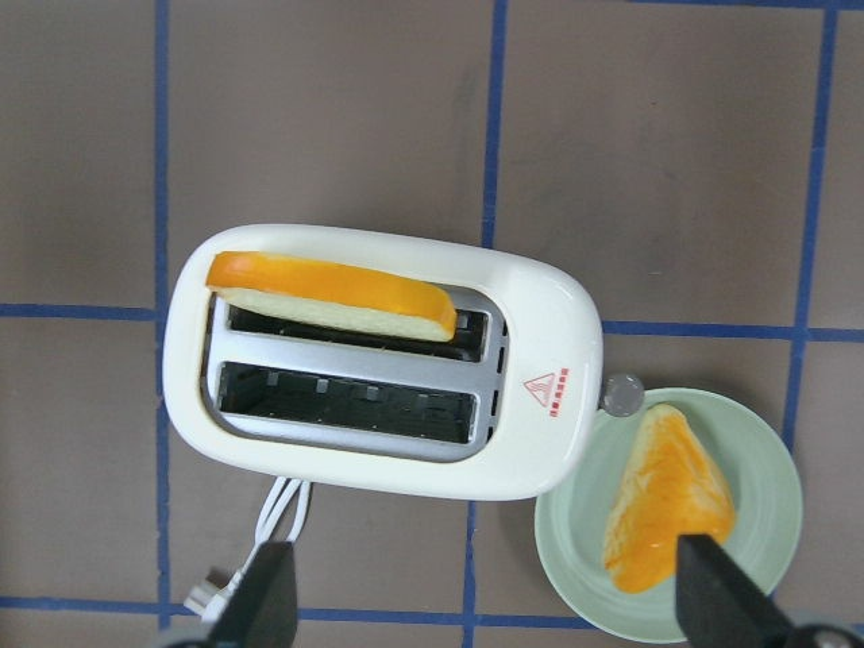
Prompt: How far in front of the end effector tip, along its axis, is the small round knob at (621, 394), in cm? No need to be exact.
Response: 17 cm

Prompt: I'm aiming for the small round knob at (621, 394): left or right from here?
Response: right

